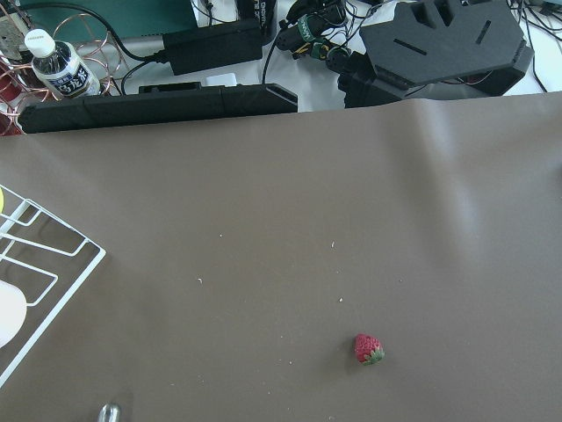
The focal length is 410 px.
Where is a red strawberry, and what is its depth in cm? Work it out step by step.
Location: (370, 352)
Endpoints: (363, 334), (373, 363)
Size in pixels = √((373 − 363)² + (363 − 334)²) = 31 px
Physical size ≈ 3.4 cm
Depth = focal length × physical size / size in pixels = 410 × 3.4 / 31 = 45.0 cm
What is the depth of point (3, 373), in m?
0.476
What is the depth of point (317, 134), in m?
0.587
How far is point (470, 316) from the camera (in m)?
0.505
